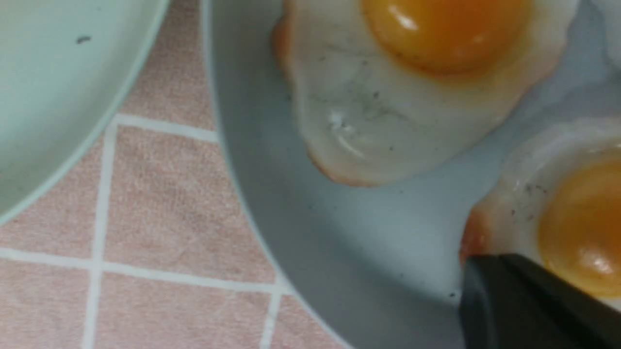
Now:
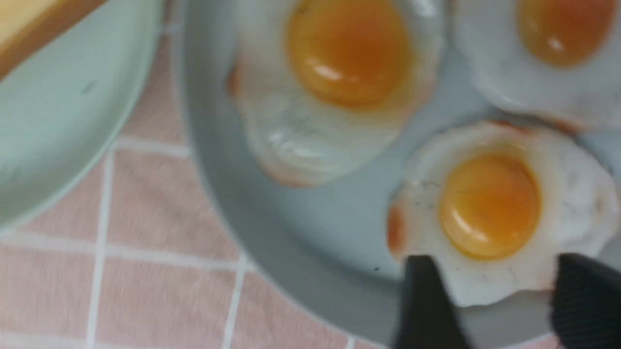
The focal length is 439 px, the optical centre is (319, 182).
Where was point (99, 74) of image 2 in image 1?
[93, 24]
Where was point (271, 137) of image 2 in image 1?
[330, 117]
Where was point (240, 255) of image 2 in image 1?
[276, 276]
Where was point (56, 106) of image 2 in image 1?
[35, 69]
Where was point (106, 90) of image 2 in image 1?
[102, 48]
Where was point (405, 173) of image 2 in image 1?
[507, 172]
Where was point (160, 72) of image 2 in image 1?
[178, 24]
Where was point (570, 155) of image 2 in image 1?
out of view
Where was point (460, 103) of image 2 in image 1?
[587, 77]
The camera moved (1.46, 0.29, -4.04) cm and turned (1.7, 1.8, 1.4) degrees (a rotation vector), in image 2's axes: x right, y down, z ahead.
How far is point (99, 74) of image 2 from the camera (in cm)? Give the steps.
Match in image 1: (93, 24)
Lens distortion: small
With the camera's turn undone = (93, 24) rotated by (-1.7, -1.8, -1.4) degrees = (74, 42)
Shift in y = 42 − 74 = -32 px
Pixels from centre = 42 − 182 = -140 px
Depth = (focal length × move down − pixels from centre × move ahead) ÷ shift = (439 × 0.29 − (-140) × (-4.04)) ÷ (-32) = (127.31 − 565.6) ÷ (-32) = -438.29 ÷ (-32) = 13.7 cm
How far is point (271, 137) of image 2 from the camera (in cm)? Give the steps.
Match in image 1: (330, 117)
Lens distortion: small
With the camera's turn undone = (330, 117) rotated by (-1.7, -1.8, -1.4) degrees = (315, 130)
Shift in x = 315 − 271 = 44 px
Pixels from centre = 315 − 319 = -4 px
Depth = (focal length × move right − pixels from centre × move ahead) ÷ shift = (439 × 1.46 − (-4) × (-4.04)) ÷ 44 = (640.94 − 16.16) ÷ 44 = 624.78 ÷ 44 = 14.2 cm
